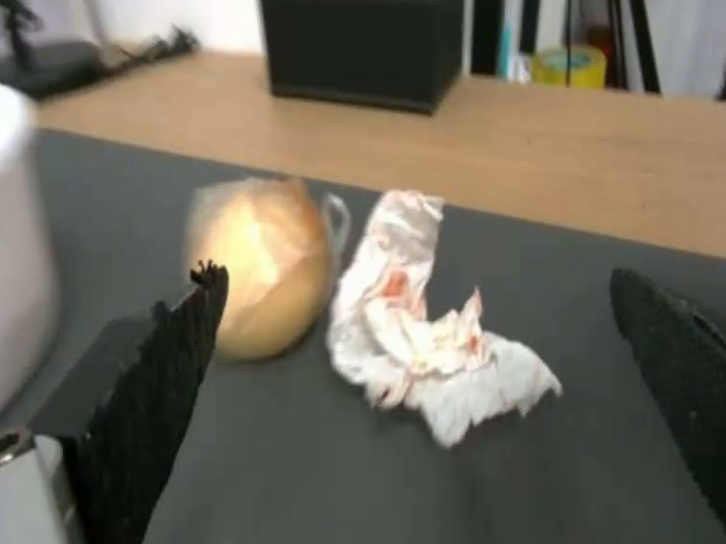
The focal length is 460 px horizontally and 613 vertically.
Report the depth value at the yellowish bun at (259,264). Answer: Approx. 223 mm.
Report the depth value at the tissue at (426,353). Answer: Approx. 211 mm.
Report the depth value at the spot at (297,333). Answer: Approx. 241 mm.
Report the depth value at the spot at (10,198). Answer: Approx. 233 mm.
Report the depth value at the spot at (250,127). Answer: Approx. 475 mm.
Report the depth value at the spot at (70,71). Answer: Approx. 607 mm.
